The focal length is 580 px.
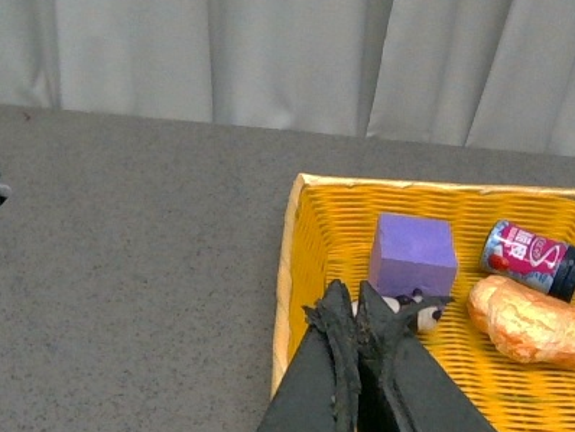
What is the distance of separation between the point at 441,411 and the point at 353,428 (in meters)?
0.011

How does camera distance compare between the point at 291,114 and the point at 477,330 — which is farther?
the point at 291,114

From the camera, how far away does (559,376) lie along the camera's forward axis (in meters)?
0.433

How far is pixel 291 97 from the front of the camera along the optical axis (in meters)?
0.713

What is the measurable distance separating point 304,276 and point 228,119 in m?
0.349

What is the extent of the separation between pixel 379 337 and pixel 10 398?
1.299 feet

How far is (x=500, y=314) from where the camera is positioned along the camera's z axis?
0.420 metres

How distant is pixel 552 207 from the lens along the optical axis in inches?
21.00

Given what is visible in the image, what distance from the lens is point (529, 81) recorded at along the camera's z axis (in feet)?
2.175

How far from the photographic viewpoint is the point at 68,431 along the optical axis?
1.263 ft

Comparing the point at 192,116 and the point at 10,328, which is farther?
the point at 192,116

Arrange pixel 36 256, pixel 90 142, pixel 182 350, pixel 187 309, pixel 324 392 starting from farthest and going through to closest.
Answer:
1. pixel 90 142
2. pixel 36 256
3. pixel 187 309
4. pixel 182 350
5. pixel 324 392

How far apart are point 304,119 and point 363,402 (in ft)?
2.163

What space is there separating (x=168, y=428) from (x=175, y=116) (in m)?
0.447

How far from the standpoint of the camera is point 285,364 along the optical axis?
0.348m

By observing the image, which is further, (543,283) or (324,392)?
(543,283)

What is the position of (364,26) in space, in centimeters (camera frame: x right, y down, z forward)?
(8.8, -21.4, 64.5)

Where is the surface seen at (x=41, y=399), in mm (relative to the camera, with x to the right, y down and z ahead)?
(-171, 127, 403)

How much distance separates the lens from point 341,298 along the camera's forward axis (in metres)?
0.095

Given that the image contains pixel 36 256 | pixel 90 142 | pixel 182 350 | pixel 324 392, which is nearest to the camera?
pixel 324 392

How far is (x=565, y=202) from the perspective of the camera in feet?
1.745

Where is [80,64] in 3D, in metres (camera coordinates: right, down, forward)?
(-0.260, -0.190, 0.715)

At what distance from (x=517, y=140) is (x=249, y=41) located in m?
0.357
